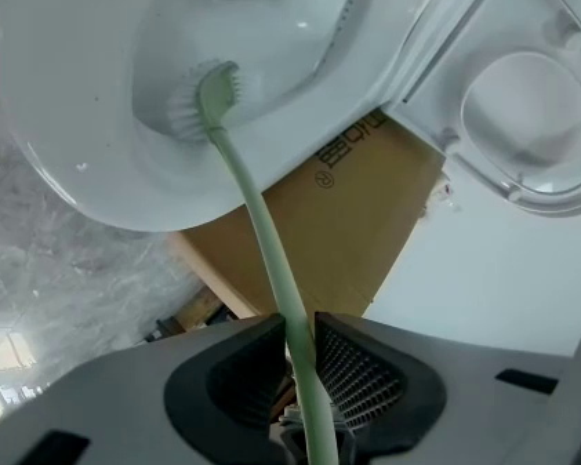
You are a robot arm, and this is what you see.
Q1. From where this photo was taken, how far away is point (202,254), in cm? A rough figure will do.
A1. ~29 cm.

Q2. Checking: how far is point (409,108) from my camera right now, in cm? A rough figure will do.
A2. ~36 cm.

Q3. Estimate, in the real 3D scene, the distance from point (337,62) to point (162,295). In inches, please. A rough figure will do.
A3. ~73 in.

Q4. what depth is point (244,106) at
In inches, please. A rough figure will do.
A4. ~11 in.

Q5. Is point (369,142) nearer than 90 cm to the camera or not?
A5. Yes.

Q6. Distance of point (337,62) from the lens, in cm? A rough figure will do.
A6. ~29 cm.

